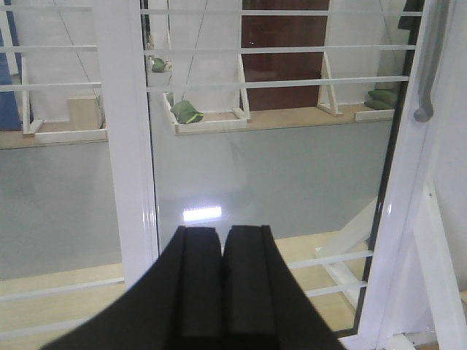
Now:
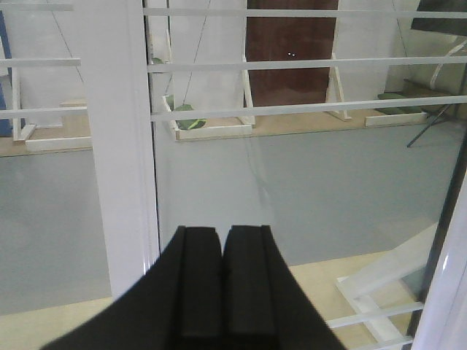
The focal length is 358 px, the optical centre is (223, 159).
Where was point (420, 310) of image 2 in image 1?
[370, 260]
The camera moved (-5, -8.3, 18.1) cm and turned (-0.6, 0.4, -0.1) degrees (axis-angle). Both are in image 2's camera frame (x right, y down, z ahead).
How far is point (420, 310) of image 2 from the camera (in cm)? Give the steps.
Same point in image 1: (370, 260)
Lens distortion: small
With the camera's turn undone = (370, 260) rotated by (0.6, -0.4, 0.1) degrees = (366, 256)
Parallax in x = 366 - 420 = -54 px
Pixels from centre = 366 - 223 = 143 px
Depth = (focal length * move right - pixels from centre * move ahead) / parallax = (358 * (-5) - 143 * 18.1) / (-54) = (-1790 - 2588.3) / (-54) = -4378.3 / (-54) = 81.1 cm
